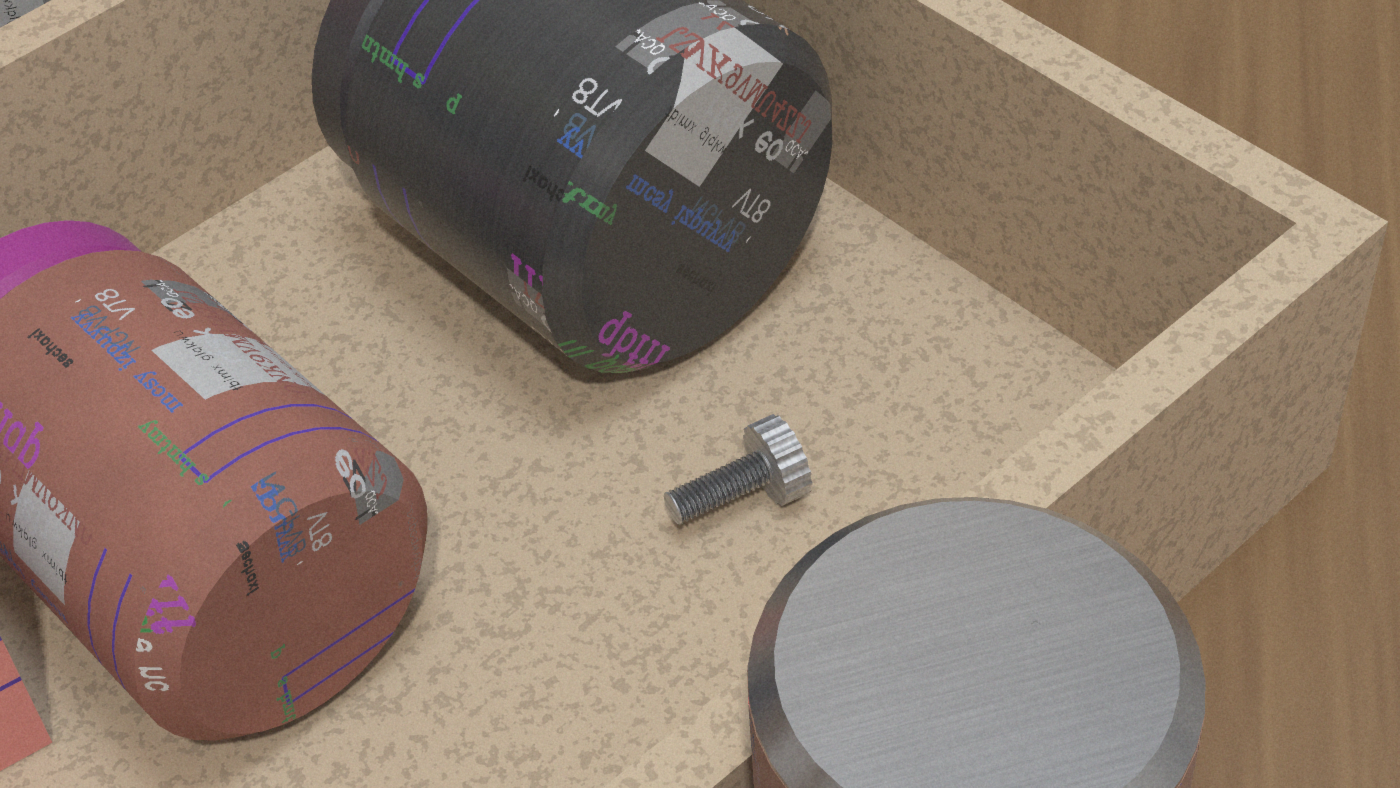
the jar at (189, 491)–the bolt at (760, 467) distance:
129 millimeters
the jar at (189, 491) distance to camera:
418 millimeters
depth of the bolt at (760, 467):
488 millimeters
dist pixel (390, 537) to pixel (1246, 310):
173 millimeters
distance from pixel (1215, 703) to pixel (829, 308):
136 millimeters
